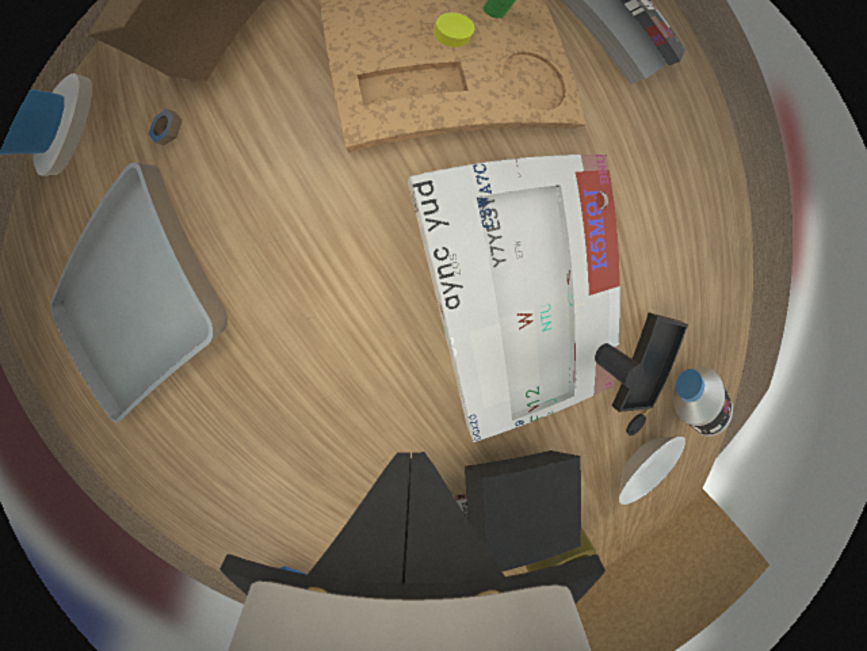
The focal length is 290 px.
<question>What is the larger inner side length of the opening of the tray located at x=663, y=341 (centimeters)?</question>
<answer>8.4</answer>
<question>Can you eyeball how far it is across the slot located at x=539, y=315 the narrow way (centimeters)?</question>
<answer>4.9</answer>
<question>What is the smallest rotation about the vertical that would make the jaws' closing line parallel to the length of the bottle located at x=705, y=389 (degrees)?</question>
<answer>32</answer>
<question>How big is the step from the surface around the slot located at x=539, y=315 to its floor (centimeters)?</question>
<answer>0.6</answer>
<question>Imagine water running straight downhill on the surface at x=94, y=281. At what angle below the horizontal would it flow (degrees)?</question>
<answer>0</answer>
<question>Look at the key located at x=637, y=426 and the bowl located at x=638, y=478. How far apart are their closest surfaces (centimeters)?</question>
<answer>3.1</answer>
